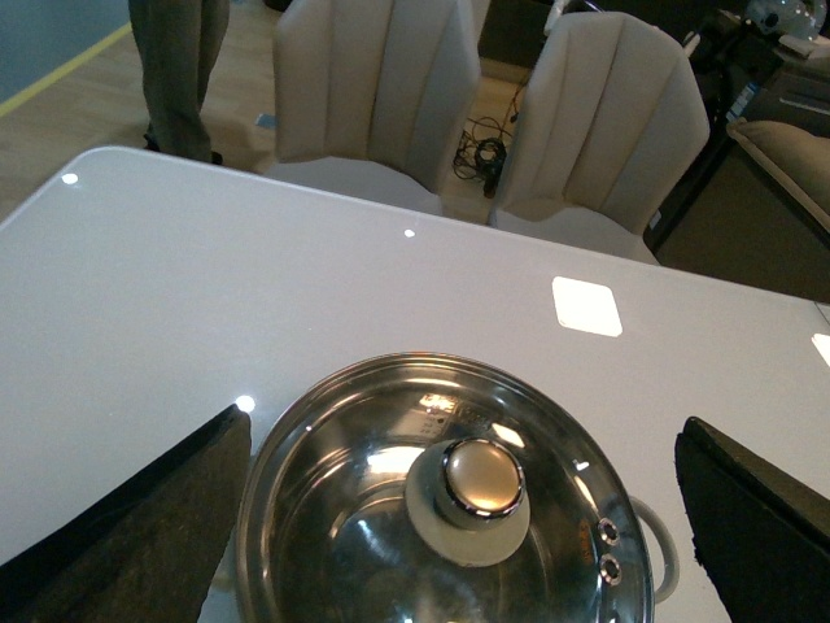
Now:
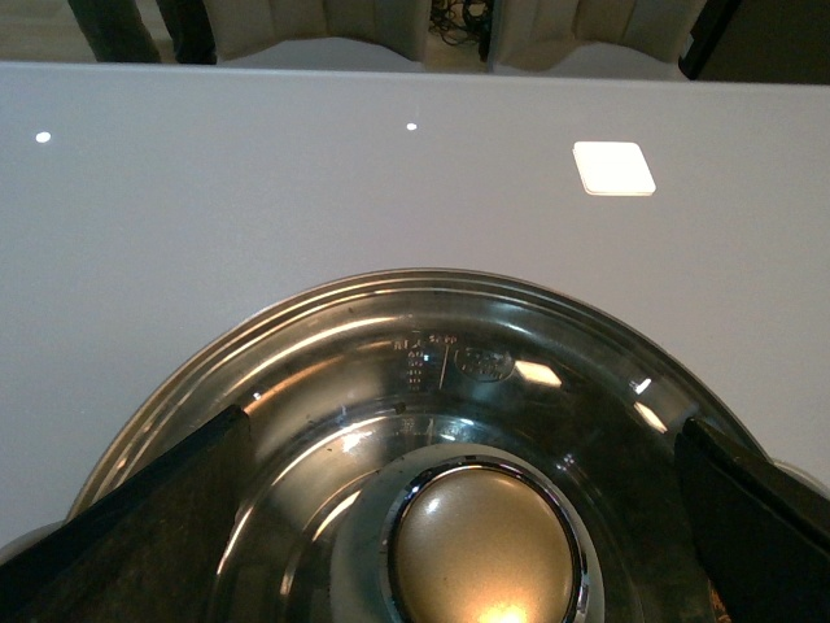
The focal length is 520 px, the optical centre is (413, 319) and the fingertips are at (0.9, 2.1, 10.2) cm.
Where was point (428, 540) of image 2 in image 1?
[460, 465]
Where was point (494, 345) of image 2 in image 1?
[481, 412]
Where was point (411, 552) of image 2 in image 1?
[452, 468]
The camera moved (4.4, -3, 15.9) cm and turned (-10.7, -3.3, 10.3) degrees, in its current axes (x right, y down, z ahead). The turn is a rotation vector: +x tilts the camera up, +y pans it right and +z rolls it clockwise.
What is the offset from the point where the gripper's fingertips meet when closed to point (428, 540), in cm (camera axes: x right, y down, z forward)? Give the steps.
Match in image 1: (460, 465)
Lens distortion: small
With the camera's turn undone = (460, 465) rotated by (10.7, 3.3, -10.3) degrees = (505, 353)
Shift in y = 353 - 540 = -187 px
Pixels from centre = 353 - 319 = 34 px
Depth = (focal length * move down - pixels from centre * move ahead) / shift = (520 * (-3) - 34 * 15.9) / (-187) = (-1560 - 540.6) / (-187) = -2100.6 / (-187) = 11.2 cm
Right of the camera = (x - centre x) * depth / focal length = (428 - 413) * 11.2 / 520 = 0.3 cm
Down from the camera = (y - centre y) * depth / focal length = (540 - 319) * 11.2 / 520 = 4.8 cm
Offset = (right, down, depth) - fingertips = (0.3, 4.8, 11.2) - (0.9, 2.1, 10.2) = (-0.6, 2.7, 1.0) cm
Would the fingertips close on that exact spot? no
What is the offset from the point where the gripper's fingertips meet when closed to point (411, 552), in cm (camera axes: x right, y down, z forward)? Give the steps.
Match in image 1: (452, 468)
Lens distortion: small
With the camera's turn undone = (452, 468) rotated by (10.7, 3.3, -10.3) degrees = (497, 357)
Shift in y = 357 - 552 = -195 px
Pixels from centre = 357 - 319 = 38 px
Depth = (focal length * move down - pixels from centre * move ahead) / shift = (520 * (-3) - 38 * 15.9) / (-195) = (-1560 - 604.2) / (-195) = -2164.2 / (-195) = 11.1 cm
Right of the camera = (x - centre x) * depth / focal length = (411 - 413) * 11.1 / 520 = 0.0 cm
Down from the camera = (y - centre y) * depth / focal length = (552 - 319) * 11.1 / 520 = 5.0 cm
Offset = (right, down, depth) - fingertips = (0.0, 5.0, 11.1) - (0.9, 2.1, 10.2) = (-0.9, 2.9, 0.9) cm
Would the fingertips close on that exact spot? no
